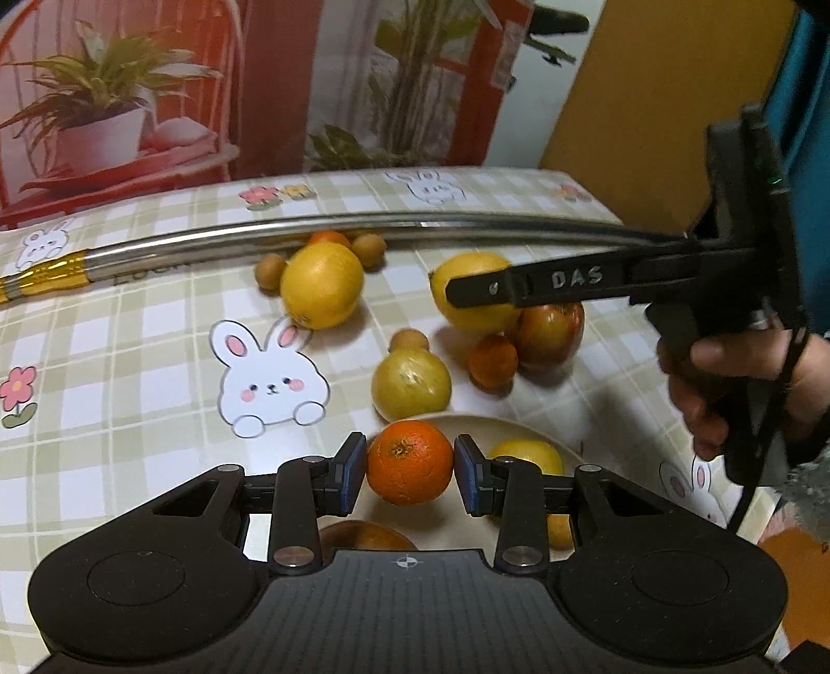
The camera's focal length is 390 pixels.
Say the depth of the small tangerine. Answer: about 25.2 cm
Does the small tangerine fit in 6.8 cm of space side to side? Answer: yes
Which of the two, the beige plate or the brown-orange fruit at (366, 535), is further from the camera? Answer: the beige plate
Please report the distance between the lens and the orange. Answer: about 12.7 cm
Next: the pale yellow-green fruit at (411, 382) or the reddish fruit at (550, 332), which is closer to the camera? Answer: the pale yellow-green fruit
